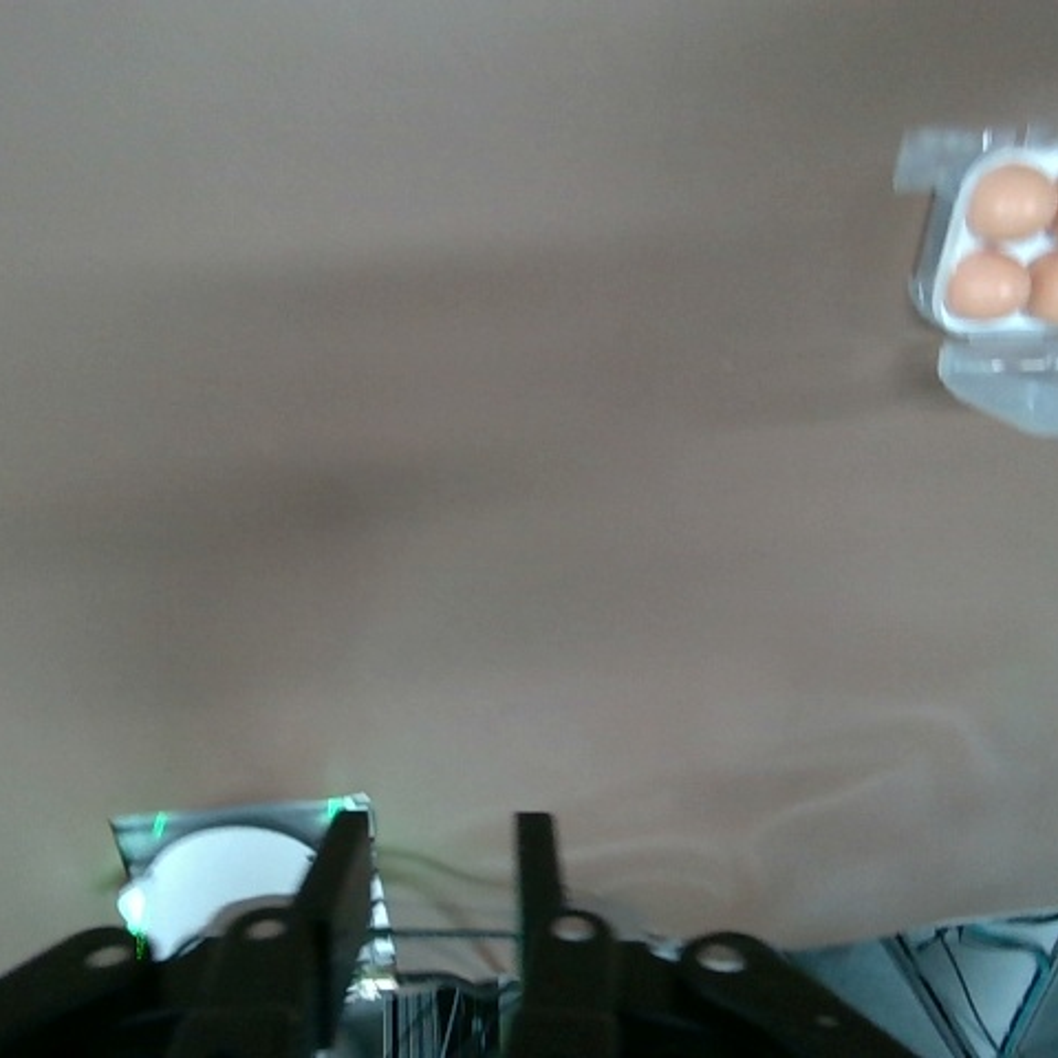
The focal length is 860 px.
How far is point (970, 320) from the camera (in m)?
0.50
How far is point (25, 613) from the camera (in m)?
0.54
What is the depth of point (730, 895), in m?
0.78
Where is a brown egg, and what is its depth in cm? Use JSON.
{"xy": [1015, 197], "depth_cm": 45.8}
